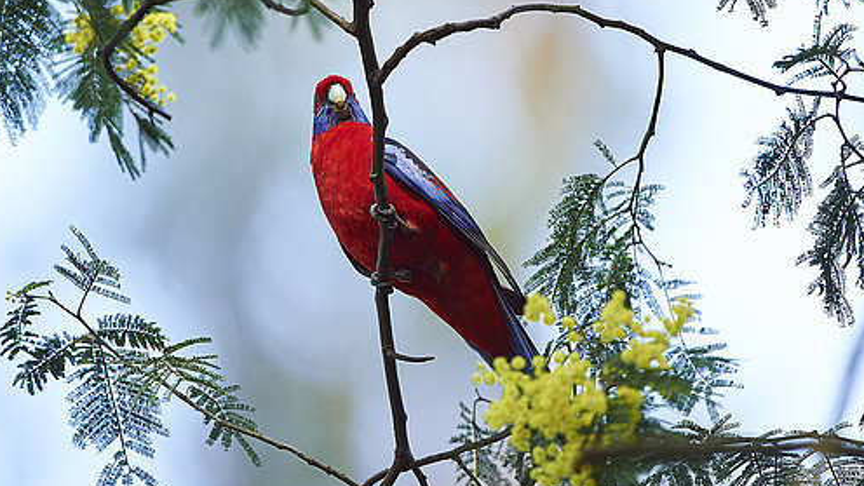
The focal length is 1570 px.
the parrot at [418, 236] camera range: 125.1 cm
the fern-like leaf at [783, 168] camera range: 111.3 cm
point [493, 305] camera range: 127.3 cm
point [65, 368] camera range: 110.3 cm
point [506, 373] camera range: 87.4 cm
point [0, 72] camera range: 101.7 cm
